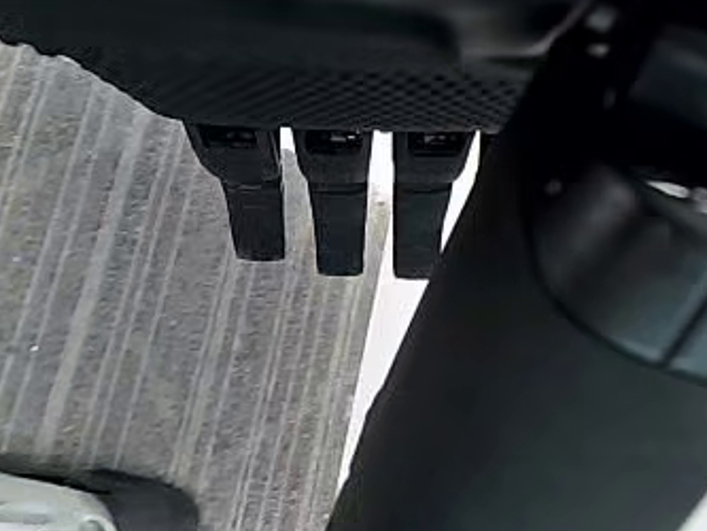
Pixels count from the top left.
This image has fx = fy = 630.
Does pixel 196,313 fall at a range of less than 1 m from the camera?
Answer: yes
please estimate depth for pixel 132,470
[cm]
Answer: 57.4 cm
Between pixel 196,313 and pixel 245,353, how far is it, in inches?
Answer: 2.4 in
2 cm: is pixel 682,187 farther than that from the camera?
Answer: yes
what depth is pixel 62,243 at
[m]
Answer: 0.595 m
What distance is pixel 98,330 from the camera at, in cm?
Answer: 59.0 cm
